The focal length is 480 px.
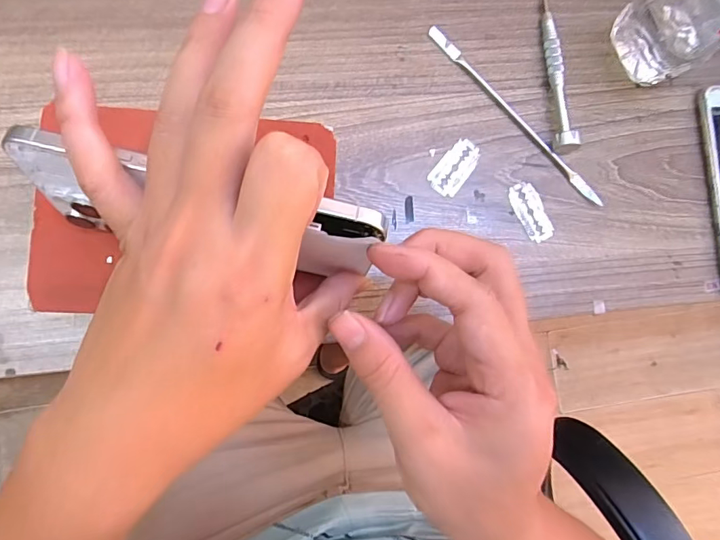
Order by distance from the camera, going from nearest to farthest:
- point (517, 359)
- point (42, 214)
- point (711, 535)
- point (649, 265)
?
point (517, 359) → point (42, 214) → point (649, 265) → point (711, 535)

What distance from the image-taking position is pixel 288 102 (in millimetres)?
320

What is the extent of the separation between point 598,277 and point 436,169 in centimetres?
13.7

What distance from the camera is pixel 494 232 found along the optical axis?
1.076 ft

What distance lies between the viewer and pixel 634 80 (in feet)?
1.141

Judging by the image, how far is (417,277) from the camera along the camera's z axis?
20.7 cm

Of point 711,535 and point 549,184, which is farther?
point 711,535

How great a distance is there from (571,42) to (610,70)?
0.035 metres

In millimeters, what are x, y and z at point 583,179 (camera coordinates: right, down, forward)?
(157, -64, 335)

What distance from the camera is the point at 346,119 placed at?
0.323 metres

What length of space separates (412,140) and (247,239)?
0.197 metres

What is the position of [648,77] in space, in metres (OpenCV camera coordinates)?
(0.208, -0.139, 0.343)

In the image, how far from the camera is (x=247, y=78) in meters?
0.161

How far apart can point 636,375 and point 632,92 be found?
99.3 cm

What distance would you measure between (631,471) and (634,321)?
2.654 feet

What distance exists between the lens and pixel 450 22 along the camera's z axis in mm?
338

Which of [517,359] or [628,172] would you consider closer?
[517,359]

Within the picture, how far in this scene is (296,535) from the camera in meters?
0.373

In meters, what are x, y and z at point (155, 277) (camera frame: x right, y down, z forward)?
(-0.073, 0.003, 0.169)

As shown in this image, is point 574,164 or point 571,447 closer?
point 574,164

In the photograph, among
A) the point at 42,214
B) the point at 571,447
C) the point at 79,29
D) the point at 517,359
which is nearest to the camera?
the point at 517,359

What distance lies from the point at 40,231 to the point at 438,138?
0.815 ft

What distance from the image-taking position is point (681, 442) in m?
1.137
